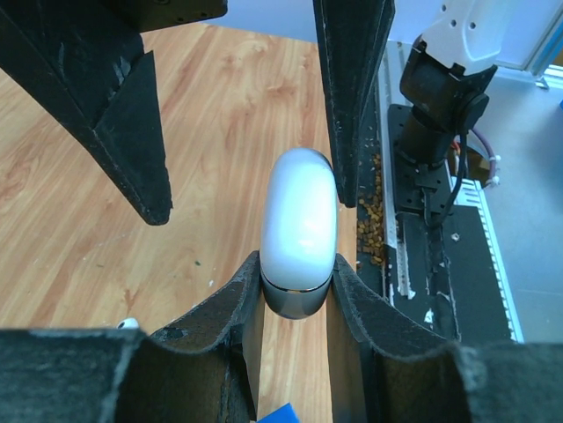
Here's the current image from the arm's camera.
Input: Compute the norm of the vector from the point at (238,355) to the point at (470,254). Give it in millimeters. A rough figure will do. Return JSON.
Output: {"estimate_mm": 393}
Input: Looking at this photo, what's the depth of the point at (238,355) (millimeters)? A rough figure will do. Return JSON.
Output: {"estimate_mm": 70}
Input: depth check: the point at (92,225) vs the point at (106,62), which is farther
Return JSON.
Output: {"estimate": "point at (92,225)"}
